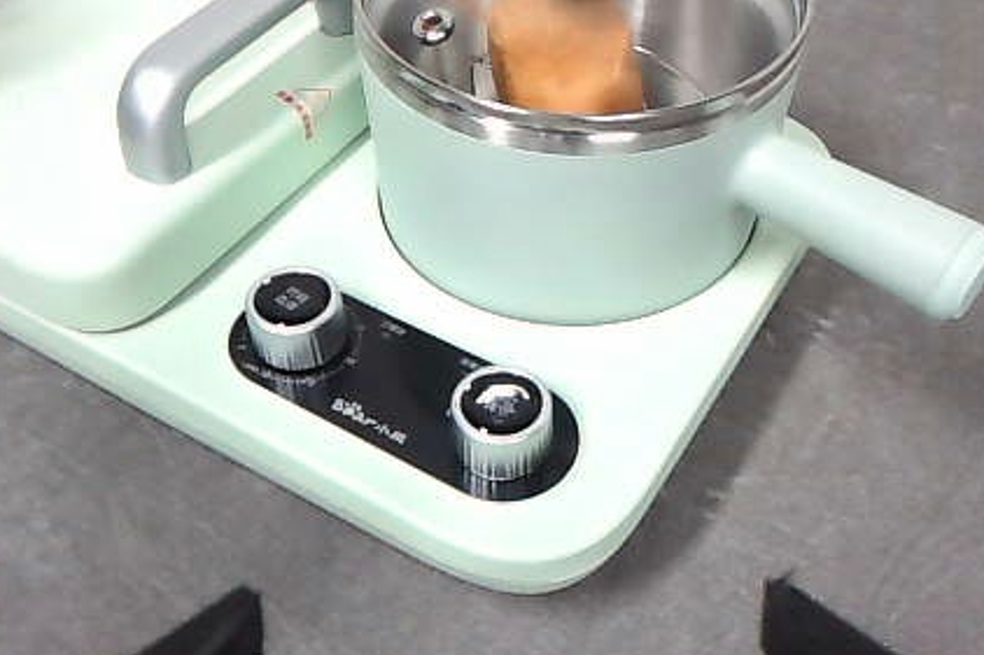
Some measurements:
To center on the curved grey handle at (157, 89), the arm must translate left.
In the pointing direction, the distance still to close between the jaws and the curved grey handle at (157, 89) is 26.9 centimetres.
